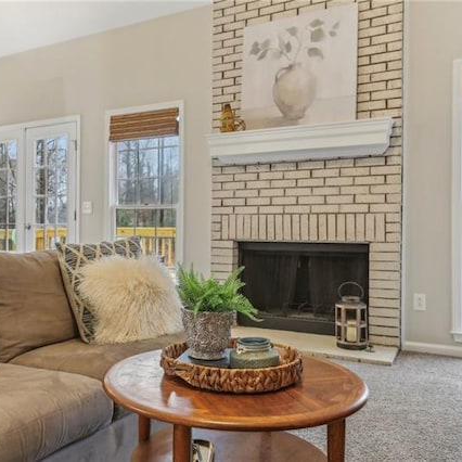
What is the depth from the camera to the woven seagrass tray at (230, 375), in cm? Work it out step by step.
Opposite edges: (161, 366), (302, 369)
Physical size parallel to the image plane ~ 36.1 cm
Size in pixels = sqrt((302 - 161)**2 + (369 - 366)**2) = 141 px
Focal length ~ 500 px
Distance from the camera = focal length * physical size / size in pixels = 500 * 36.1 / 141 = 128.0 cm
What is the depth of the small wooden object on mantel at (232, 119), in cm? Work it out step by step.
Opposite edges: (228, 103), (228, 132)
Physical size parallel to the image plane ~ 24.5 cm
Size in pixels = 132 - 103 = 29 px
Distance from the camera = focal length * physical size / size in pixels = 500 * 24.5 / 29 = 422.4 cm
